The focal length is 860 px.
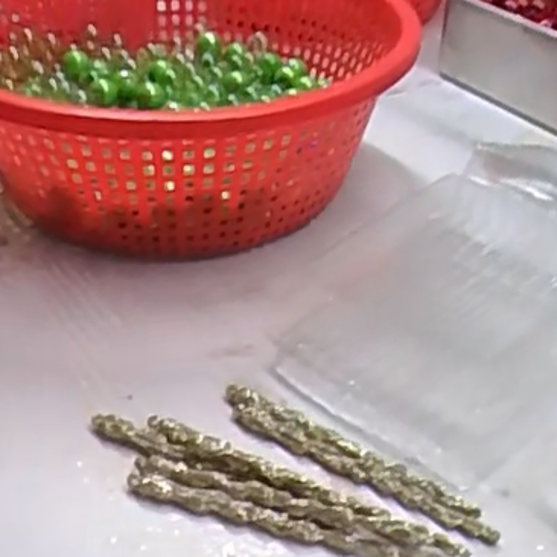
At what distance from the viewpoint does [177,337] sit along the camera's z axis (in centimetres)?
55.4

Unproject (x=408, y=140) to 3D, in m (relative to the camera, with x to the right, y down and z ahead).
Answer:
(0.126, -0.133, 0.848)

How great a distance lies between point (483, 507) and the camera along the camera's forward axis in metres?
0.443

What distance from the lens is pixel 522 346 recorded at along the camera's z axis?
498 millimetres

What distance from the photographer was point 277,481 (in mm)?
432

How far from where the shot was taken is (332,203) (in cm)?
65.1

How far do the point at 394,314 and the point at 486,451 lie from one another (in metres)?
0.112

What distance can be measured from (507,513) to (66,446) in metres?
0.238

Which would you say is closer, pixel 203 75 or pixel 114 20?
pixel 203 75

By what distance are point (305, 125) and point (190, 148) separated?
0.080m

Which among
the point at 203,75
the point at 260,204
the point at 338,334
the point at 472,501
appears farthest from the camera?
the point at 203,75

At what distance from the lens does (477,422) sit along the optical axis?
47.2 cm

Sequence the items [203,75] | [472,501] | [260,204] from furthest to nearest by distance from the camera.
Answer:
[203,75], [260,204], [472,501]

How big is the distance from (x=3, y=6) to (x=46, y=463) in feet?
1.501

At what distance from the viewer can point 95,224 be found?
586mm

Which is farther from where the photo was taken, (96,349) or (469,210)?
(469,210)

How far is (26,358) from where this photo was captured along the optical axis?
534mm

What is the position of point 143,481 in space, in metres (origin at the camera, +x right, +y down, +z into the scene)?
(-0.070, 0.106, 0.444)

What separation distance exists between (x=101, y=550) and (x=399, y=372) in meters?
0.193

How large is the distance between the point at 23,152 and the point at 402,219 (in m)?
0.259

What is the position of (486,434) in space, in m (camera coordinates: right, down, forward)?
(0.112, 0.084, 0.469)

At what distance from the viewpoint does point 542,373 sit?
49.8 cm

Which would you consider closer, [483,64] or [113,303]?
[113,303]
